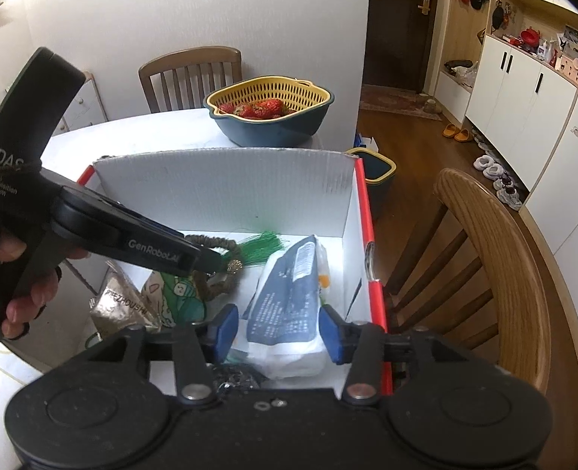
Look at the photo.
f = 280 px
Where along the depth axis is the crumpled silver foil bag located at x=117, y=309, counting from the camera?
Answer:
19.6 centimeters.
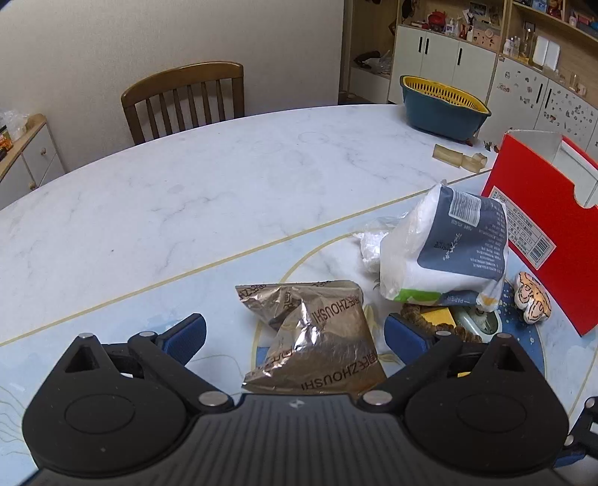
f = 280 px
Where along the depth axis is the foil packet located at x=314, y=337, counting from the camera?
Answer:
12.9 centimeters.
